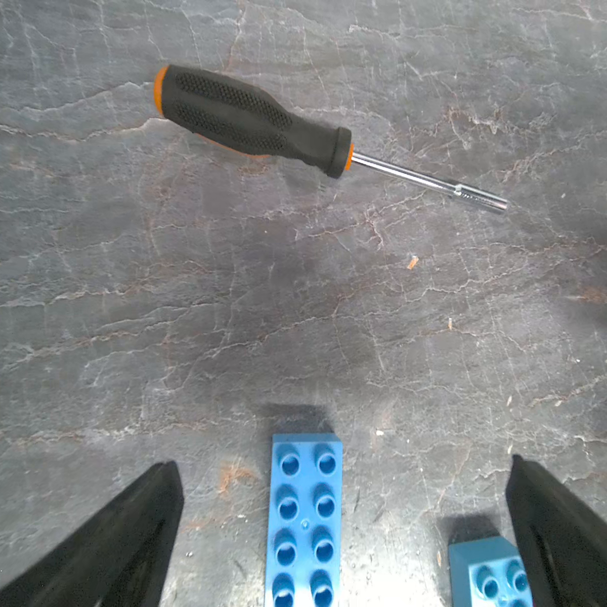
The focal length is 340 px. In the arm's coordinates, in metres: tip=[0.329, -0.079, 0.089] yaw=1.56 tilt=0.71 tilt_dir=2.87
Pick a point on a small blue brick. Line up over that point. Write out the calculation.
Small blue brick: pixel (486, 575)
Going straight down, the gripper lands at: (310, 446)
Offset right in the picture ≈ 0.082 m
Offset up in the picture ≈ -0.056 m
Picture right, in the arm's axes = (cos(yaw), sin(yaw)) = (cos(1.56), sin(1.56)) = (0.011, 1.000)
Picture up, in the arm's axes = (-sin(yaw), cos(yaw)) = (-1.000, 0.011)
Move = offset right × picture right + offset up × picture up = 0.082 × (0.011, 1.000) + (-0.056) × (-1.000, 0.011) = (0.057, 0.081) m
Goal = tip + move = (0.329, -0.079) + (0.057, 0.081) = (0.386, 0.002) m
Distance to move = √(0.057² + 0.081²) = 0.099 m
Lined up already (within 0.02 m)? 0.099 ≥ 0.02, so no
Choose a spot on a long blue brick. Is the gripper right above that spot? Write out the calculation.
Long blue brick: pixel (304, 520)
Going straight down, the gripper lands at: (310, 446)
Offset right in the picture ≈ -0.002 m
Offset up in the picture ≈ -0.028 m
Picture right, in the arm's axes = (cos(yaw), sin(yaw)) = (cos(1.56), sin(1.56)) = (0.011, 1.000)
Picture up, in the arm's axes = (-sin(yaw), cos(yaw)) = (-1.000, 0.011)
Move = offset right × picture right + offset up × picture up = -0.002 × (0.011, 1.000) + (-0.028) × (-1.000, 0.011) = (0.028, -0.002) m
Goal = tip + move = (0.329, -0.079) + (0.028, -0.002) = (0.357, -0.081) m
Distance to move = √(0.028² + (-0.002)²) = 0.028 m
Lined up (within 0.02 m)? 0.028 ≥ 0.02, so no
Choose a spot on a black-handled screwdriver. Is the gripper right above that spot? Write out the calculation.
Black-handled screwdriver: pixel (253, 118)
Going straight down, the gripper lands at: (310, 446)
Offset right in the picture ≈ -0.031 m
Offset up in the picture ≈ 0.139 m
Picture right, in the arm's axes = (cos(yaw), sin(yaw)) = (cos(1.56), sin(1.56)) = (0.011, 1.000)
Picture up, in the arm's axes = (-sin(yaw), cos(yaw)) = (-1.000, 0.011)
Move = offset right × picture right + offset up × picture up = -0.031 × (0.011, 1.000) + 0.139 × (-1.000, 0.011) = (-0.139, -0.029) m
Goal = tip + move = (0.329, -0.079) + (-0.139, -0.029) = (0.190, -0.108) m
Distance to move = √((-0.139)² + (-0.029)²) = 0.142 m
Lined up (within 0.02 m)? 0.142 ≥ 0.02, so no
